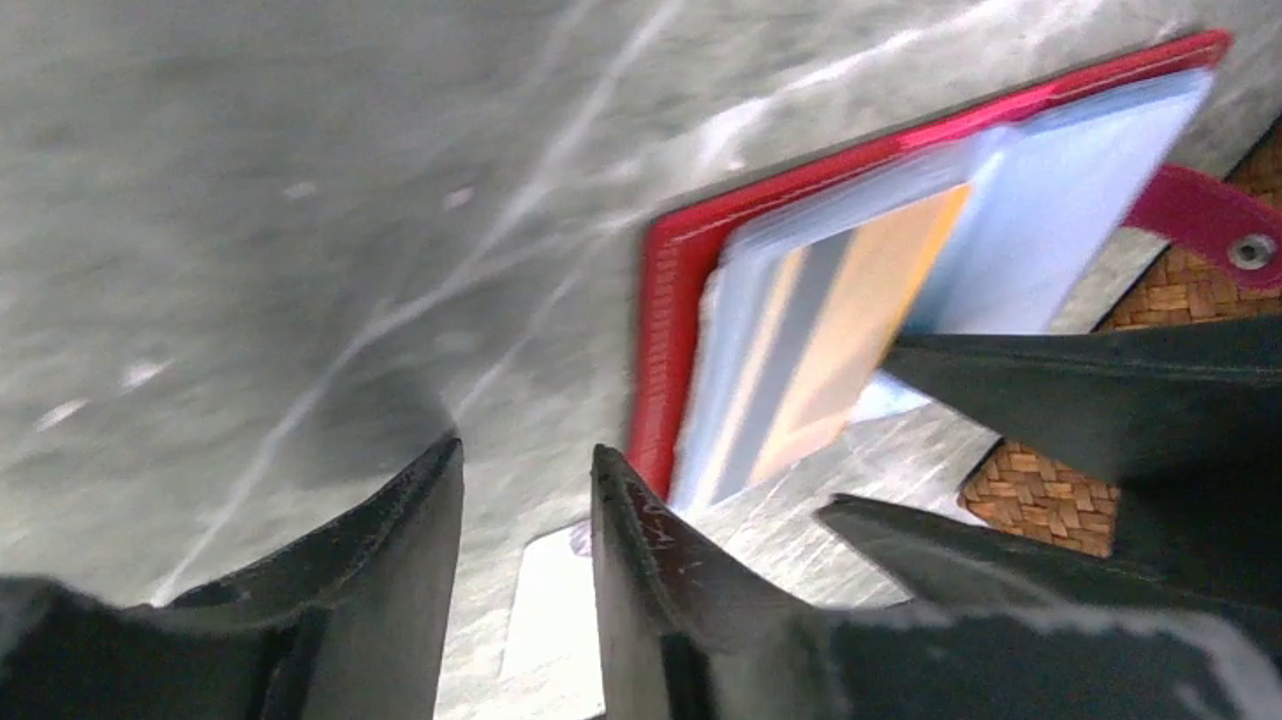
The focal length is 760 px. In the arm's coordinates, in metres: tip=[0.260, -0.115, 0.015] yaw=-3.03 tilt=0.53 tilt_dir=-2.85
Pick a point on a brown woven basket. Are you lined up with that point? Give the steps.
Brown woven basket: pixel (1038, 500)
Spot straight below the gripper: (504, 427)
Error right in the picture ≈ 0.233 m
Error up in the picture ≈ -0.152 m
Picture right, in the arm's axes = (cos(yaw), sin(yaw)) = (cos(-3.03), sin(-3.03)) = (-0.994, -0.111)
Picture up, in the arm's axes = (-sin(yaw), cos(yaw)) = (0.111, -0.994)
Move = error right · picture right + error up · picture up = 0.233 · (-0.994, -0.111) + (-0.152) · (0.111, -0.994) = (-0.248, 0.125) m
Target = tip + move = (0.260, -0.115) + (-0.248, 0.125) = (0.012, 0.010) m
Length of the move = √((-0.248)² + 0.125²) = 0.278 m
Lined up (within 0.02 m)? 0.278 ≥ 0.02, so no
